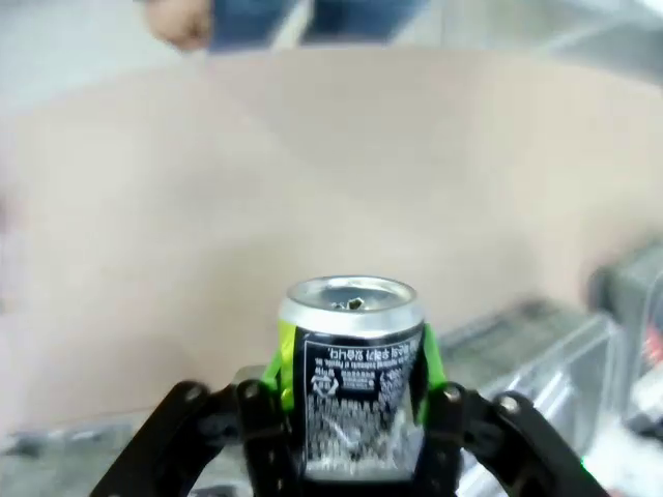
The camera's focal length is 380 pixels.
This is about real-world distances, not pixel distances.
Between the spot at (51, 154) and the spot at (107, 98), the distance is 7.2 cm.
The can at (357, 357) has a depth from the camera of 11.0 cm.
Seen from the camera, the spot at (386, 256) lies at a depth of 34.6 cm.
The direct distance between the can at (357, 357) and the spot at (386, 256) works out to 24.2 cm.
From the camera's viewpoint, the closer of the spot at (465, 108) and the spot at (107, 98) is the spot at (107, 98).
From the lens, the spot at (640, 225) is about 45.3 cm away.
